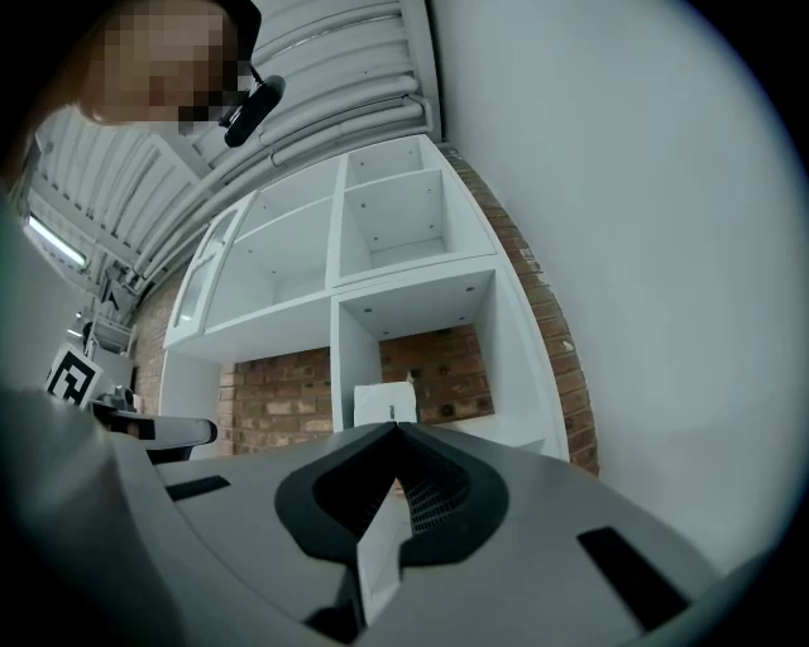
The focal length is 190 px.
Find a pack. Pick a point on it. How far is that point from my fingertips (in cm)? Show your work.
Where the fingertips would meet: at (391, 415), depth ≈ 10.7 cm
Pack: at (383, 405), depth ≈ 21.6 cm
Ahead = object depth - fingertip depth = 21.6 - 10.7 = 10.9 cm
Right of the fingertips ≈ -1.7 cm
Down from the fingertips ≈ 4.1 cm
Total distance = √(ahead² + right² + down²) = √(10.9² + (-1.7)² + 4.1²) = 11.8 cm
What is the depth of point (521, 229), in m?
0.625
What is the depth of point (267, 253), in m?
0.534
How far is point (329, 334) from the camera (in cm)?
44.5
